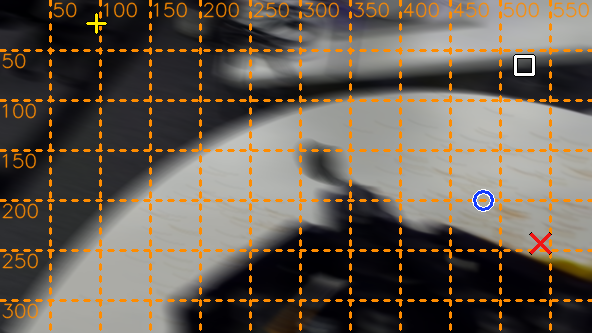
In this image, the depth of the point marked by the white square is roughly 49 centimeters.
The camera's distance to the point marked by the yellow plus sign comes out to 213 centimeters.
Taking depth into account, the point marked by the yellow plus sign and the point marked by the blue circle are 252 centimeters apart.
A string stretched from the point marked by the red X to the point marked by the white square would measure 27 centimeters.
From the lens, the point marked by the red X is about 39 centimeters away.
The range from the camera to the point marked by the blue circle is 42 centimeters.
